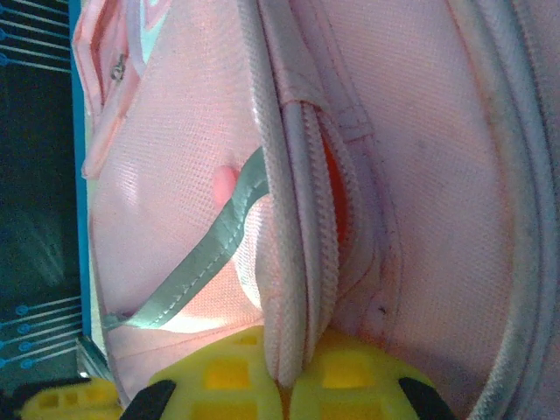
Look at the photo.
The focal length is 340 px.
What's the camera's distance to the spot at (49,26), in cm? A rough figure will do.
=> 56 centimeters.
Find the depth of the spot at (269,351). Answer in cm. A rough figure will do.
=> 7 centimeters.
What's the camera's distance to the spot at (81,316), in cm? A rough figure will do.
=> 70 centimeters.
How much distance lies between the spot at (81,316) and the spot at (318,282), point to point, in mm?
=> 788 millimeters.
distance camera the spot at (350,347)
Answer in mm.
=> 74 millimeters.
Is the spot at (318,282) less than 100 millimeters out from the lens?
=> Yes.
